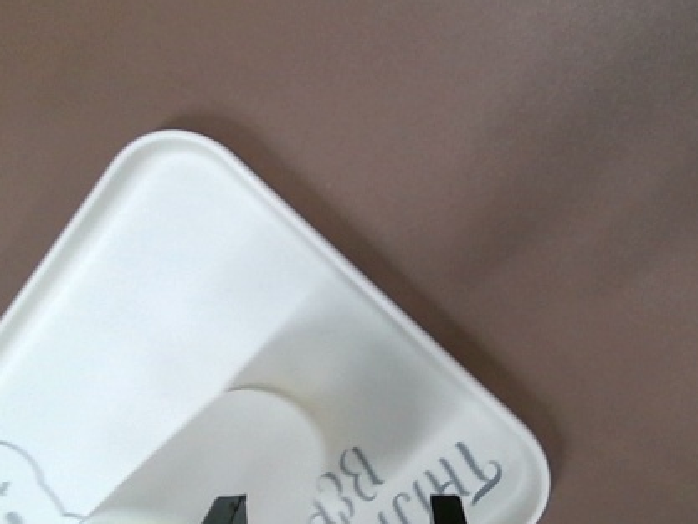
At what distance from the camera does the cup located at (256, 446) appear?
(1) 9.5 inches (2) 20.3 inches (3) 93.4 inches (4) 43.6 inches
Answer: 1
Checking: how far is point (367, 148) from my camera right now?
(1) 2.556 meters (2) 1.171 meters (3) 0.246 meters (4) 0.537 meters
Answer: 3
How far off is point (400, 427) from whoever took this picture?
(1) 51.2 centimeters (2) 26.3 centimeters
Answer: 2
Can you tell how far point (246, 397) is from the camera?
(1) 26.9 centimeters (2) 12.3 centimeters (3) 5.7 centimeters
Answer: 1
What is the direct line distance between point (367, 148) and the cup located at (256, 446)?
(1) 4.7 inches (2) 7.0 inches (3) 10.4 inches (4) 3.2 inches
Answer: 1
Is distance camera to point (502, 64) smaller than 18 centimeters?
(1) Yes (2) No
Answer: 2
